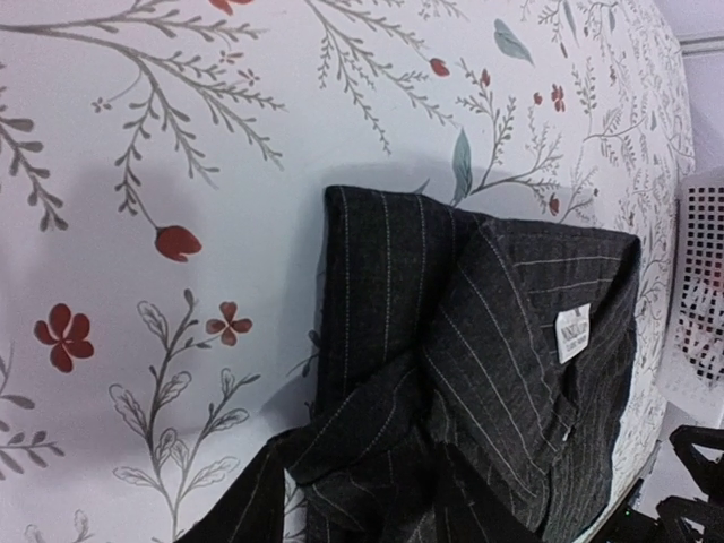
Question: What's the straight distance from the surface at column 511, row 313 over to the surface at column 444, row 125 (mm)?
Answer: Estimated: 73 millimetres.

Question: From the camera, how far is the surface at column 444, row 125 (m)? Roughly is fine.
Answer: I'd estimate 0.13 metres.

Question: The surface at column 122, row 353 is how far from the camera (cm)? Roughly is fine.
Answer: I'd estimate 9 centimetres.

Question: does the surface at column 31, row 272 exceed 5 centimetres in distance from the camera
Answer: yes

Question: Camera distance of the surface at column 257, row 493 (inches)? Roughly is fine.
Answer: 3 inches from the camera.

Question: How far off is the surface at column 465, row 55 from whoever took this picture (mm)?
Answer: The surface at column 465, row 55 sits about 137 millimetres away.

